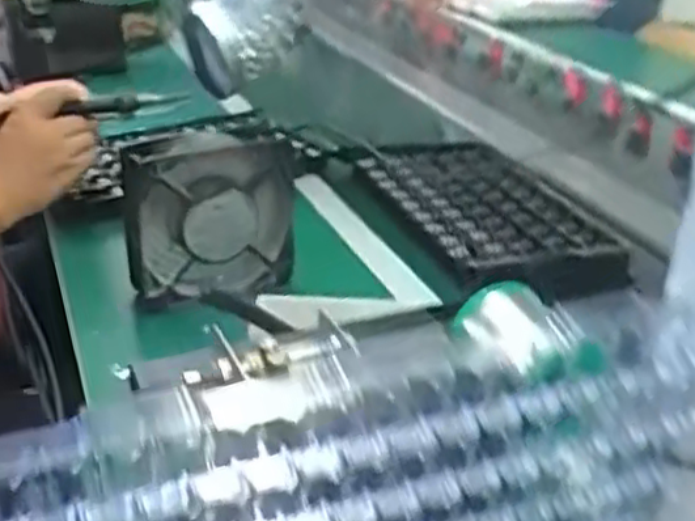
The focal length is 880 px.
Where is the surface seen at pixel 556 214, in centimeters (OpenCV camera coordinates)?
(24.1, -5.4, 100.9)

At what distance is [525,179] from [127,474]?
0.83 meters

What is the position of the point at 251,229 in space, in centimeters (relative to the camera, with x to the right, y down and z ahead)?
(-9.0, -2.9, 82.6)

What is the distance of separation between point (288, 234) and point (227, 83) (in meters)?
0.46

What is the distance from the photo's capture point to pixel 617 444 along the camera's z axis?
0.42 m

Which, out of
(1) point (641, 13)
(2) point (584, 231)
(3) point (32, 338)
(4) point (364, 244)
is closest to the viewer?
(3) point (32, 338)

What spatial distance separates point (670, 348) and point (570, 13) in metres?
1.78

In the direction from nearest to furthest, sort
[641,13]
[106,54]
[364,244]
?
1. [364,244]
2. [106,54]
3. [641,13]

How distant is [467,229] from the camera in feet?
3.20

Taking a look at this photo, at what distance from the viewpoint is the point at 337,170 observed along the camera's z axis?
1180 millimetres

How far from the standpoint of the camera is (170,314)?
82.0 centimetres

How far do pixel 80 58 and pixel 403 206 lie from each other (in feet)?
2.57

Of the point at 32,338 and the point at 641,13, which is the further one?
the point at 641,13

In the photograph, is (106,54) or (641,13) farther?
(641,13)

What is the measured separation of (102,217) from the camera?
0.98 meters

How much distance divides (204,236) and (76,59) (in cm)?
88.8

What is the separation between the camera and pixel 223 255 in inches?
32.48

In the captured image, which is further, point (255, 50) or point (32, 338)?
point (255, 50)

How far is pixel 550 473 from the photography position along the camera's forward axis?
1.343ft

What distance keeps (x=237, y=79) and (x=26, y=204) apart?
39.6 centimetres

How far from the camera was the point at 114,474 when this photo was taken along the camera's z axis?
12.16 inches

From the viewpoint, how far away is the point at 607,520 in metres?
0.49

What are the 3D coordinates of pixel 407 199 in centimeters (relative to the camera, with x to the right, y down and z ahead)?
(7.4, -7.5, 107.1)
